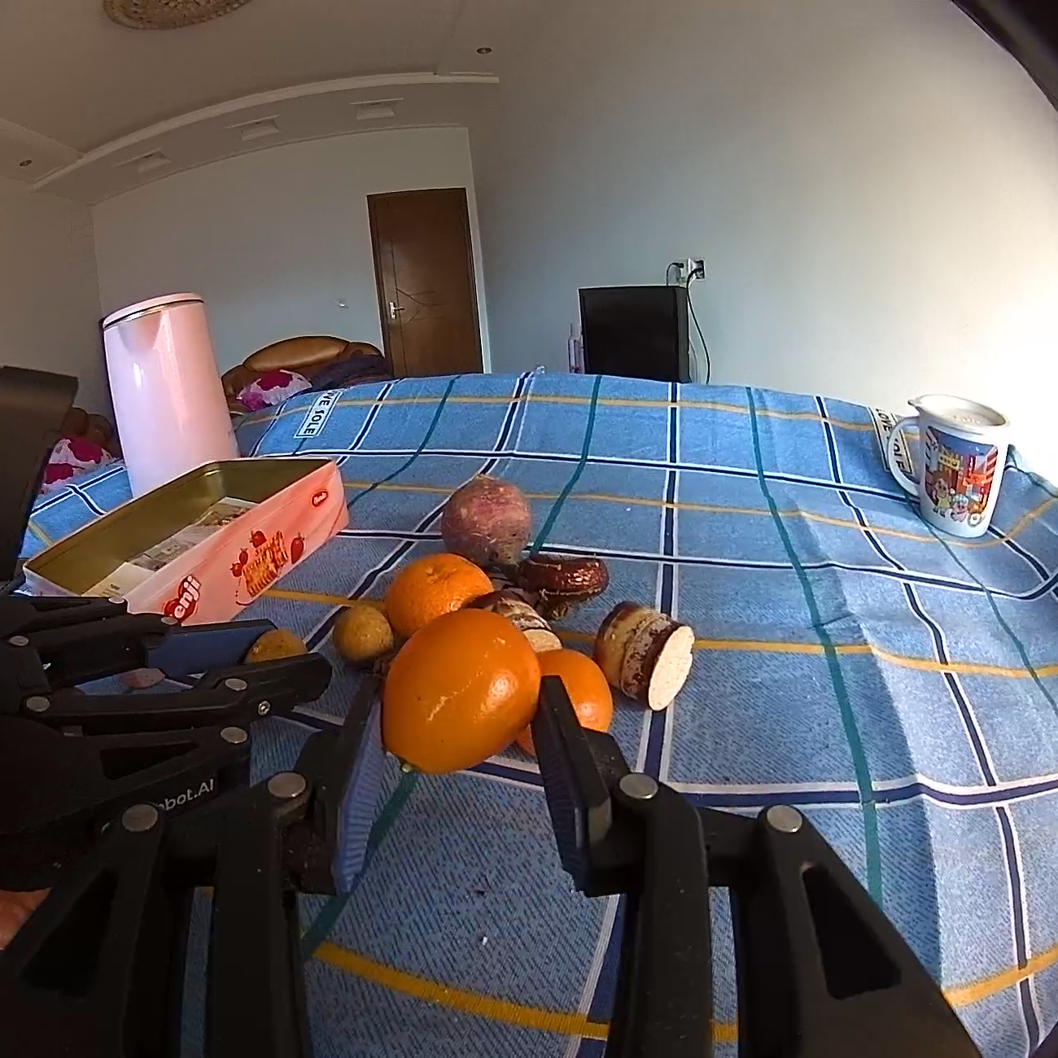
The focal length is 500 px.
Query: Any idea how wide the orange near (x=461, y=684) is?
Result: 39 millimeters
Query: Work out how far the TV is from the camera's viewpoint.
Result: 1637 millimeters
Query: Which of the tall pink kettle and the orange near (x=461, y=684) is the camera farther from?
Result: the tall pink kettle
